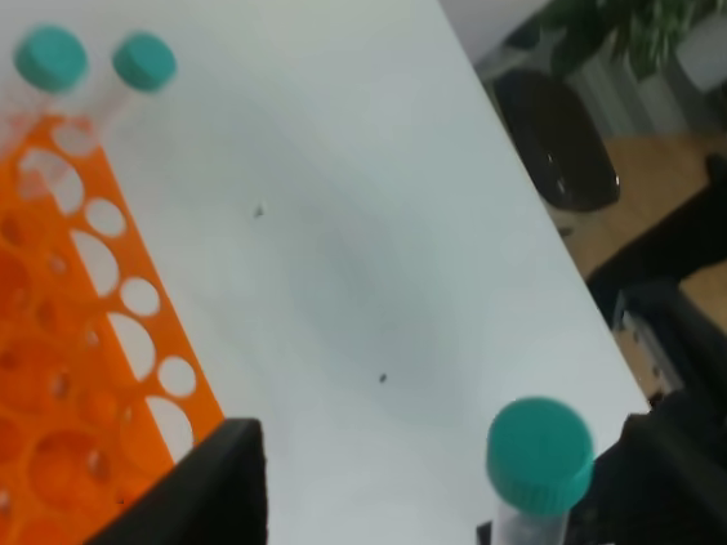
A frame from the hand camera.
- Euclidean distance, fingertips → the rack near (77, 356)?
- 9.2 inches.
